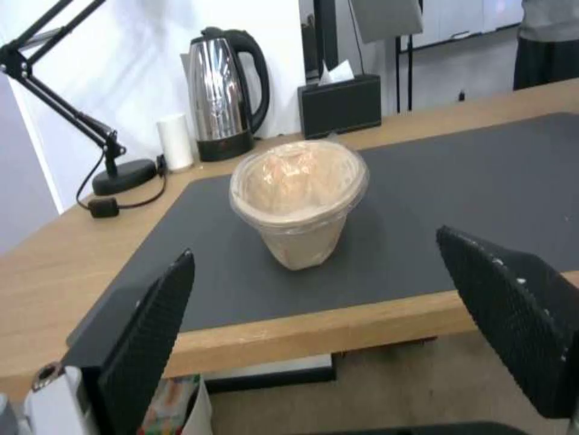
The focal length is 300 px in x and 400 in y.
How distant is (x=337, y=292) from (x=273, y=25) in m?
0.680

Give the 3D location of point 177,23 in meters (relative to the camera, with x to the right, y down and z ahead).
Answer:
(-0.300, -0.398, 0.783)

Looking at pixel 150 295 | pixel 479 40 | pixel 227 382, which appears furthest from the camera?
pixel 479 40

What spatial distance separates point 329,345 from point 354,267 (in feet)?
0.245

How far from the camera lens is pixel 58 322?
1.051 feet

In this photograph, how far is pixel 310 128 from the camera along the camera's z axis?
744mm

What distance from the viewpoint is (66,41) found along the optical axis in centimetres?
79.5

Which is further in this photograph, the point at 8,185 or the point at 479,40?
the point at 479,40

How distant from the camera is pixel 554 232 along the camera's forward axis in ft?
0.917

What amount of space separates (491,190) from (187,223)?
43.3 cm

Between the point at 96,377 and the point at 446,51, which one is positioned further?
the point at 446,51

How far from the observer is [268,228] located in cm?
24.6

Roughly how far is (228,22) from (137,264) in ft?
1.943

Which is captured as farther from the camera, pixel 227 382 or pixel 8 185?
pixel 227 382

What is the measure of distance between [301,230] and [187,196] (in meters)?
0.386

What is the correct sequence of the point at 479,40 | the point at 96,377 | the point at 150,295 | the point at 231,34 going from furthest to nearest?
the point at 479,40 > the point at 231,34 > the point at 150,295 > the point at 96,377

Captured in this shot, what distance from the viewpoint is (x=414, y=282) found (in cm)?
25.9

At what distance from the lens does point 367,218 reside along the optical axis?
0.369 meters

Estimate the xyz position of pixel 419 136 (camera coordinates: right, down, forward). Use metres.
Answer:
(0.277, -0.133, 0.617)

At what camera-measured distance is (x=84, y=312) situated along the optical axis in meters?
0.329

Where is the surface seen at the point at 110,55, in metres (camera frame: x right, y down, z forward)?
(-0.500, -0.346, 0.809)

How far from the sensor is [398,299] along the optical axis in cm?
24.5

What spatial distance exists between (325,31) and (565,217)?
2.484 feet
